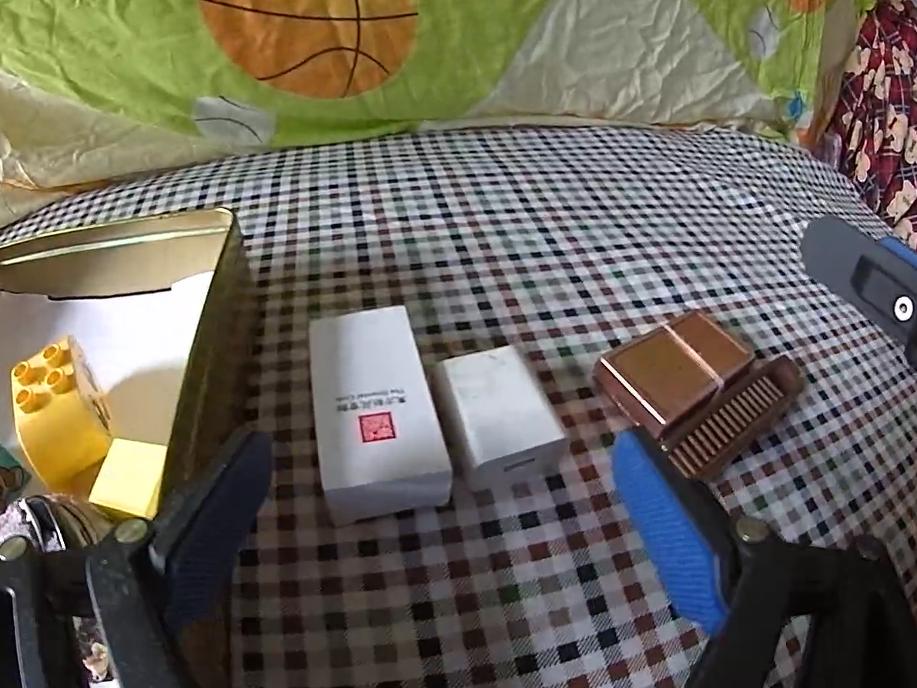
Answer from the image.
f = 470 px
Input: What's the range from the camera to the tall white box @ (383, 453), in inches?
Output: The tall white box @ (383, 453) sits about 5.5 in away.
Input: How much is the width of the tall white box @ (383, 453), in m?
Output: roughly 0.039 m
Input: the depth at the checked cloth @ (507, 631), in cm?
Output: Maybe 11.8 cm.
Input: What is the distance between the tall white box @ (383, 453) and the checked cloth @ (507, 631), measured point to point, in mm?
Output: Around 70 mm.
